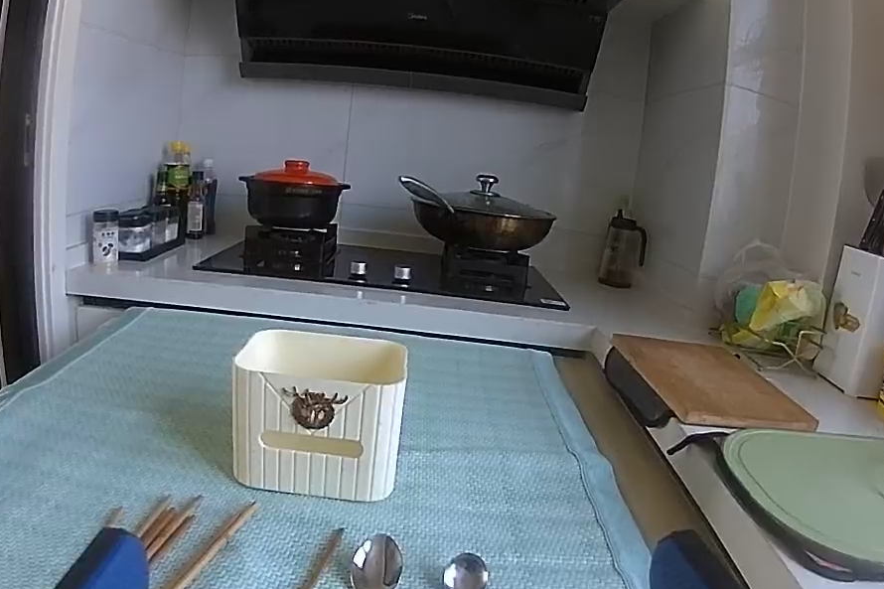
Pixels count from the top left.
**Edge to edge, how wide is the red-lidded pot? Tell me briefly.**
Around 20.5 centimetres across.

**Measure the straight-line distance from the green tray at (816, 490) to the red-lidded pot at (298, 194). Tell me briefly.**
That's roughly 110.7 centimetres.

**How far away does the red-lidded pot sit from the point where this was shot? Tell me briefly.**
About 126.9 centimetres.

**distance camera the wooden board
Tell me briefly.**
76.6 centimetres from the camera.

